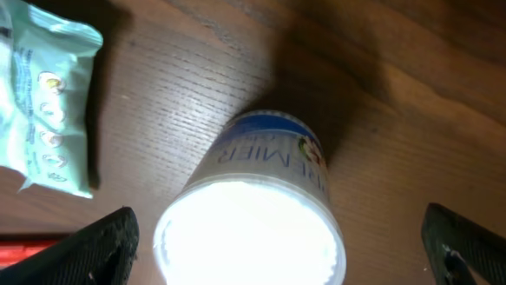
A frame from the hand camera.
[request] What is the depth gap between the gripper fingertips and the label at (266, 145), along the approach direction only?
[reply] It's 4.2 centimetres.
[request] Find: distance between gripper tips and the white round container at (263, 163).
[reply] Something like 2.9 centimetres.
